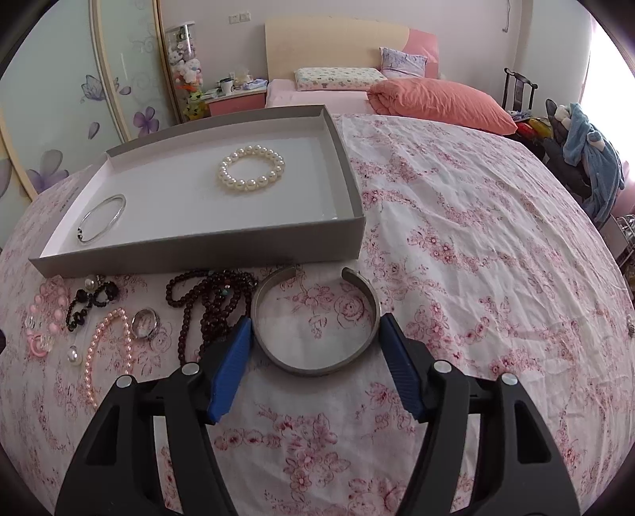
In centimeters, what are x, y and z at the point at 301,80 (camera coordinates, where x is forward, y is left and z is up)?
(132.2, 10.2, 117.8)

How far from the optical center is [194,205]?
0.606 ft

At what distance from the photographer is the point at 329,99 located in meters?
1.22

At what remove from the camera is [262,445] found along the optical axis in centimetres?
8.5

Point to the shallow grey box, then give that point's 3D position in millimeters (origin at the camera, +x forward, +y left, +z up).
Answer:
[206,250], at (127, 61, 4)

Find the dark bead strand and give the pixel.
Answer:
[210, 302]

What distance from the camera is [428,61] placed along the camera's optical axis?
1.43 metres

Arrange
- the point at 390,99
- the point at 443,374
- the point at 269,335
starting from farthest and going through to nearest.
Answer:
1. the point at 390,99
2. the point at 269,335
3. the point at 443,374

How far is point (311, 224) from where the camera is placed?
0.12m

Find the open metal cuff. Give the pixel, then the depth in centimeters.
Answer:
(316, 322), 12.5 centimeters

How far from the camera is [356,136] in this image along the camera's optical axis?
26.0cm

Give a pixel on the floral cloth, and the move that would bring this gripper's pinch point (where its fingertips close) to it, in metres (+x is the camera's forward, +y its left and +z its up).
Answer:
[457,246], offset (0.025, -0.099, 0.044)

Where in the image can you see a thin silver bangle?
(101, 218)

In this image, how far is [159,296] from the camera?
13.3 centimetres

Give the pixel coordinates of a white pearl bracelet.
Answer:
(250,170)

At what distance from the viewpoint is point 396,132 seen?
0.28m

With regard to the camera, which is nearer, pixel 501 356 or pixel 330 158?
pixel 501 356

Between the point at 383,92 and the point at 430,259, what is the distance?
3.931 ft

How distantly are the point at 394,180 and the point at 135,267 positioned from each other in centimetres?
21.7

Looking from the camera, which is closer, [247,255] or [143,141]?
[247,255]

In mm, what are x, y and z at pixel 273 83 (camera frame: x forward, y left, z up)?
(1486, 331, 1312)

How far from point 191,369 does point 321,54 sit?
212.6 centimetres

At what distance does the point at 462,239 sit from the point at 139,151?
38.4cm
